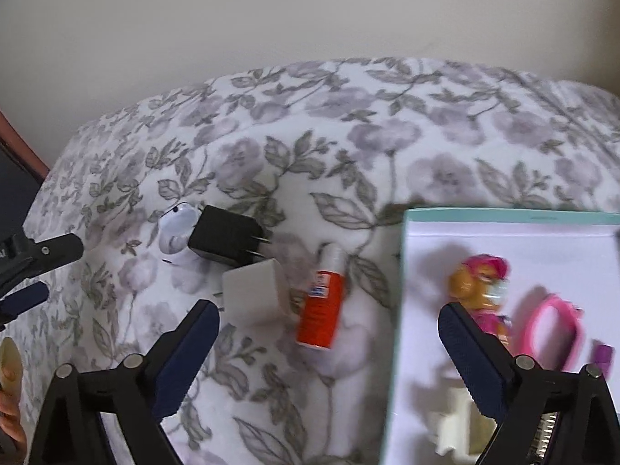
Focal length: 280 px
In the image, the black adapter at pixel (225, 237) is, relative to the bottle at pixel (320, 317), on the left.
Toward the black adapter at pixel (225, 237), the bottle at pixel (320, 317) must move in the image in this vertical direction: up.
